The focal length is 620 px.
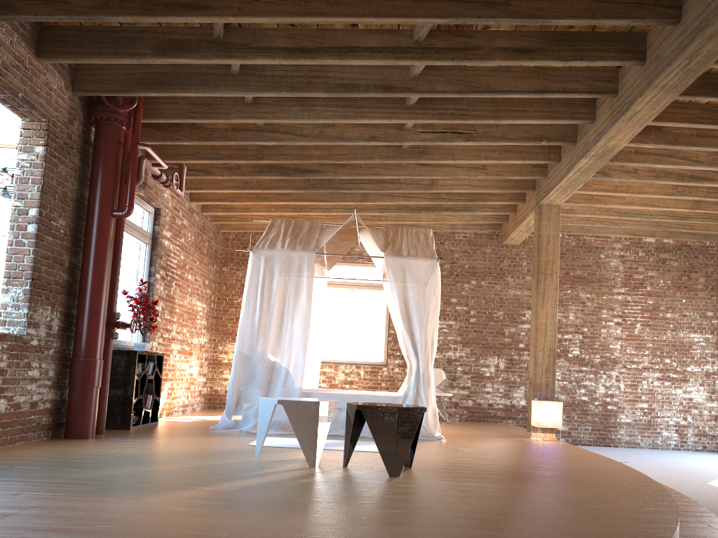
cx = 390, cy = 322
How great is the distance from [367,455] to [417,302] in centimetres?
237

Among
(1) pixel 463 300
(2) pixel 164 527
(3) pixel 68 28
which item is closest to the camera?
(2) pixel 164 527

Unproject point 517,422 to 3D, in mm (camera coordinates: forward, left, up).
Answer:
(10656, -2201, -1718)

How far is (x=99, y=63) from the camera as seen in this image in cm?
556

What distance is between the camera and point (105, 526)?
2.62 metres

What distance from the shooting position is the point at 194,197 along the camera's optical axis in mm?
9040

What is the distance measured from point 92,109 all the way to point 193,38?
144 centimetres

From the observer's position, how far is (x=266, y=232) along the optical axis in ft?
25.5

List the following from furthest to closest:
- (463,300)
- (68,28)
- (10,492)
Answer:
(463,300), (68,28), (10,492)

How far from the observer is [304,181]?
27.9 ft

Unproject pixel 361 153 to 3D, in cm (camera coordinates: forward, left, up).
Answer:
(734, 35, 201)

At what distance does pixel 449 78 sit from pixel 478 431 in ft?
16.0

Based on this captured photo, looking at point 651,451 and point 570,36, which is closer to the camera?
point 570,36

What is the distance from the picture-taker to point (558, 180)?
746cm

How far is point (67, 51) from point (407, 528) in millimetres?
4624

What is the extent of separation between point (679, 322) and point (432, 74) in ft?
24.3

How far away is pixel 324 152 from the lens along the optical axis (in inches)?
289

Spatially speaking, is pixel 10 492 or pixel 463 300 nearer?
pixel 10 492

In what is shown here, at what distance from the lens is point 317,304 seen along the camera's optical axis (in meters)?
9.03

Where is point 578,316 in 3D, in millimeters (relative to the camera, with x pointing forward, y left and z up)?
(10848, -3315, 108)

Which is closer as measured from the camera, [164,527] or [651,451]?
[164,527]

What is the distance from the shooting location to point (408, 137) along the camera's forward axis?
6.77 m

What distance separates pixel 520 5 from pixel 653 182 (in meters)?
4.39
